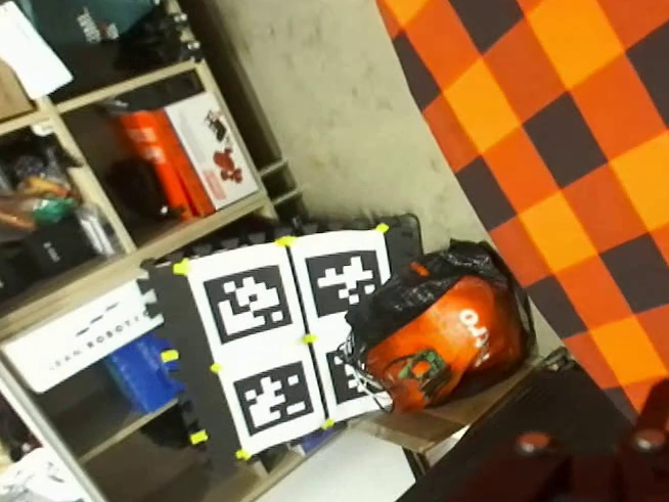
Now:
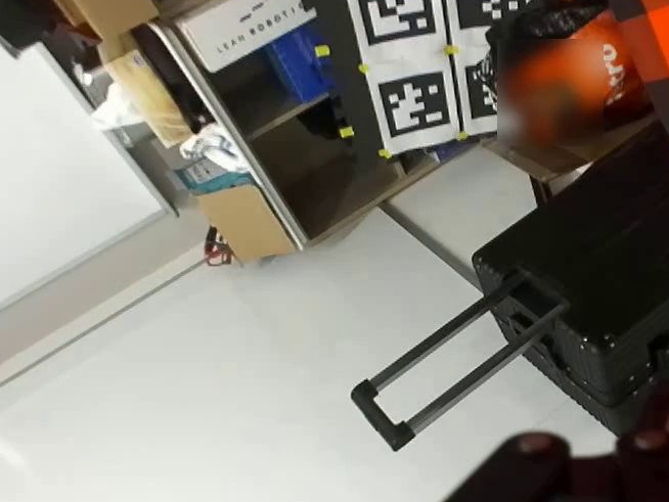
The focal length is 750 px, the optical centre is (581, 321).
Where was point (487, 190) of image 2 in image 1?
[360, 474]
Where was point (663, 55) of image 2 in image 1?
[540, 253]
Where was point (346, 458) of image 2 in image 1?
out of view
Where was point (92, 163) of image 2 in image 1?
out of view
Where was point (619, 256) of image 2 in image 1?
out of view
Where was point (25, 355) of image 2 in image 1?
out of view
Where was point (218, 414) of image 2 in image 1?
out of view
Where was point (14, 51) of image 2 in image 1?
out of view
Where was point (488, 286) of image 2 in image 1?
out of view
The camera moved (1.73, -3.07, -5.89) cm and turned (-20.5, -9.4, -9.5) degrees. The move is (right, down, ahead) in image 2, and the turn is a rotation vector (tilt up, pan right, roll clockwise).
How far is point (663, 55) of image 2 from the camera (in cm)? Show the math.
Match in image 1: (540, 253)
Lens distortion: small
Corrected for the turn = (540, 253) rotated by (20.5, 9.4, 9.5) degrees = (704, -36)
Shift in y = -36 − 55 = -91 px
Pixels from centre = -36 − 321 = -357 px
Depth = (focal length × move down − pixels from centre × move ahead) ÷ shift = (750 × (-3.07) − (-357) × (-5.89)) ÷ (-91) = (-2302.5 − 2102.73) ÷ (-91) = -4405.23 ÷ (-91) = 48.4 cm
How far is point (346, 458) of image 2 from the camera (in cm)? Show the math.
Match in image 1: out of view, so can't triangulate
Depth ≈ 178.6 cm
